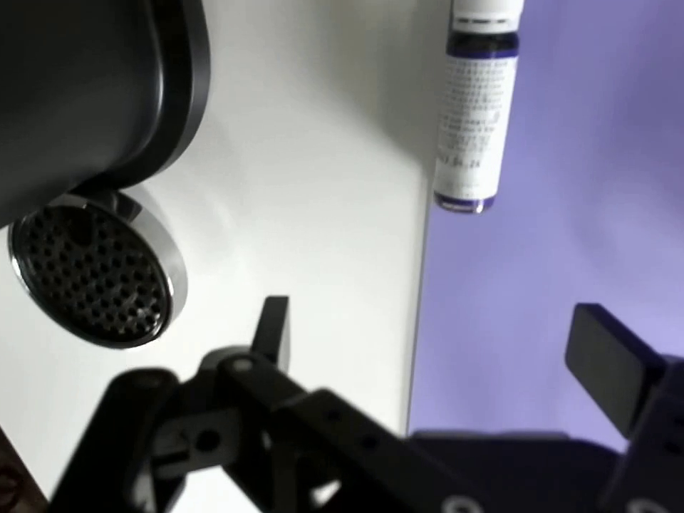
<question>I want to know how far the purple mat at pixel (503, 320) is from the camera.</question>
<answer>24.6 centimetres</answer>
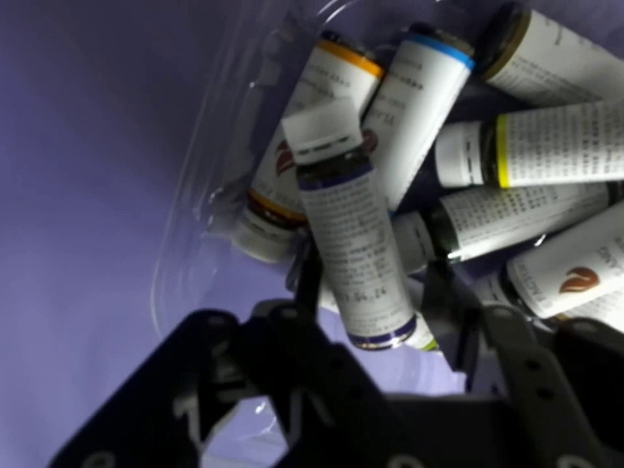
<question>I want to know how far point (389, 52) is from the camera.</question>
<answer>16.3 centimetres</answer>
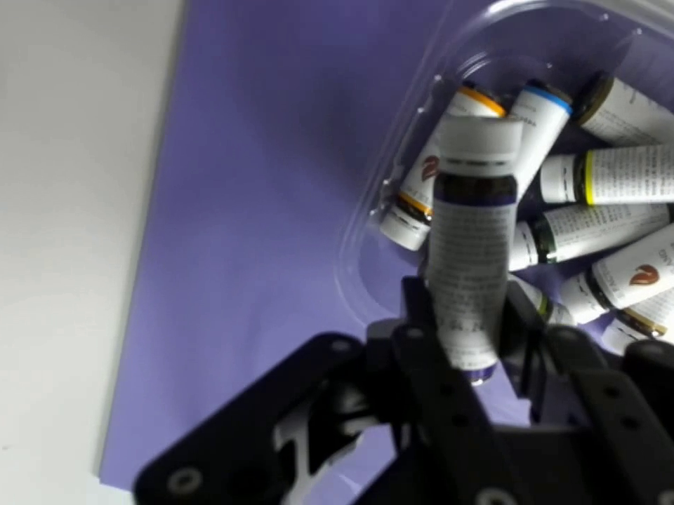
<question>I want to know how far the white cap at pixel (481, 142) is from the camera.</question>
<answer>13.5 centimetres</answer>
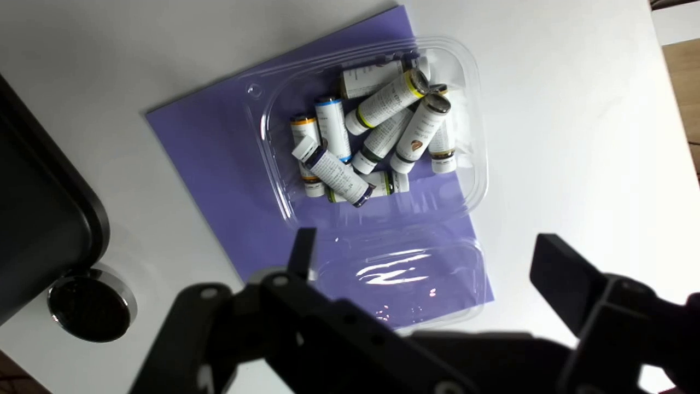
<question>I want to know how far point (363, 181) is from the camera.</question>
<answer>36.1 centimetres</answer>
